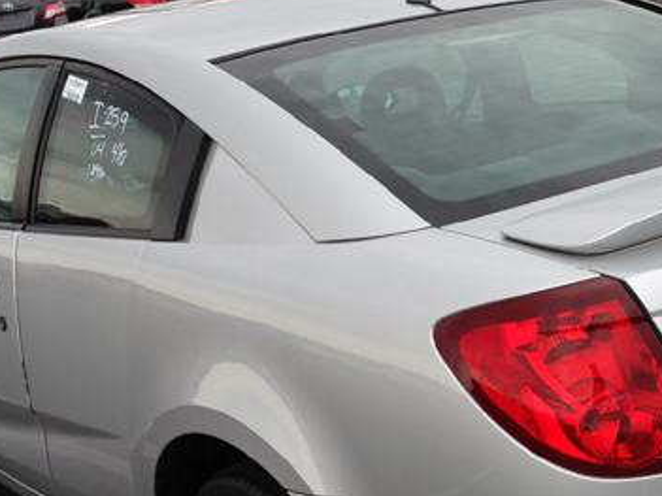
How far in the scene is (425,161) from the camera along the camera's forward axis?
9.46 feet

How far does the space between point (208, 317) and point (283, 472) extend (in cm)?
40

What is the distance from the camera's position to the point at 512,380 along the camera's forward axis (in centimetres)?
228

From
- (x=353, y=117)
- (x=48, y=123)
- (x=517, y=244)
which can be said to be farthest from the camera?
(x=48, y=123)

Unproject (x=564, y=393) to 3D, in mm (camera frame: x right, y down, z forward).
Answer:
(377, 234, 2258)

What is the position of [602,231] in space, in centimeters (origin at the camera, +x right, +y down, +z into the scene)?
(46, -3, 237)

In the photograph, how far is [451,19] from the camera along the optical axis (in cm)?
352

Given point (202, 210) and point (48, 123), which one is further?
point (48, 123)

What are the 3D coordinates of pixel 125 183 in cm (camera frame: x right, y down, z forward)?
(-47, -14, 333)

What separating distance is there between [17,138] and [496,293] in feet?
6.16

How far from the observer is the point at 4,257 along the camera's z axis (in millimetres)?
3696

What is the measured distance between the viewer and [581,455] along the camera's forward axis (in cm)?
224

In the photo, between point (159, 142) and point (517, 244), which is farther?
point (159, 142)

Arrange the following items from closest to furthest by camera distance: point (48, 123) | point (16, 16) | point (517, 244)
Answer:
1. point (517, 244)
2. point (48, 123)
3. point (16, 16)

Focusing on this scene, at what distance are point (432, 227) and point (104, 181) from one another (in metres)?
1.07

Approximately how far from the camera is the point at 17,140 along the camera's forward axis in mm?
3837

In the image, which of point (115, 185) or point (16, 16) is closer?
point (115, 185)

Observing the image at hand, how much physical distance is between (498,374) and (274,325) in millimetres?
563

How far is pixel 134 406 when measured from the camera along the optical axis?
123 inches

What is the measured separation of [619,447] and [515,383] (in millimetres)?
197

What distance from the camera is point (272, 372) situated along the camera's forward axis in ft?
8.83

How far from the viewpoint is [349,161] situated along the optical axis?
2.83m

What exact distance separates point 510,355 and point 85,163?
1.55m
